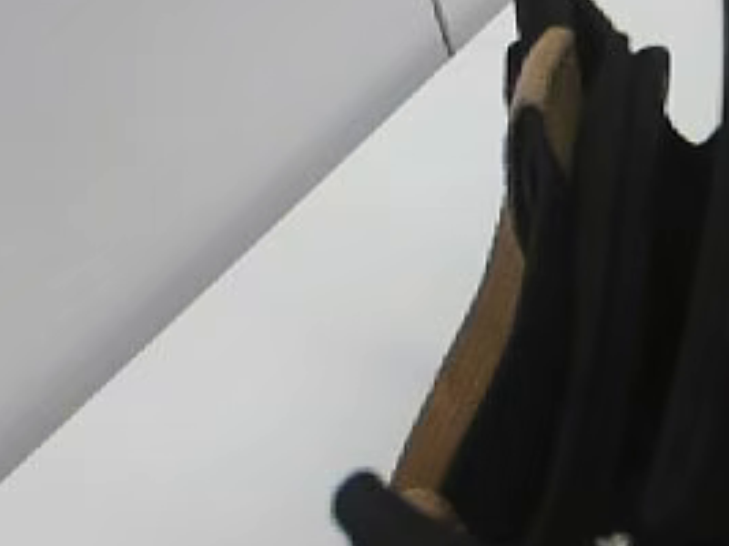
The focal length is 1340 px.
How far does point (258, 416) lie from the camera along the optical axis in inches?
18.62

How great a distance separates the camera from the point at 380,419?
0.456 metres

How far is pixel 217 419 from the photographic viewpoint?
477mm

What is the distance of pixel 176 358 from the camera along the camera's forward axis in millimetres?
505

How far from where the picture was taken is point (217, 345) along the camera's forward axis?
0.504 meters

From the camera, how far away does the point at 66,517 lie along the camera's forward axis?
0.464 m

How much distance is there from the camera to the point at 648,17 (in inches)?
22.36

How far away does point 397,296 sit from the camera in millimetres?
496
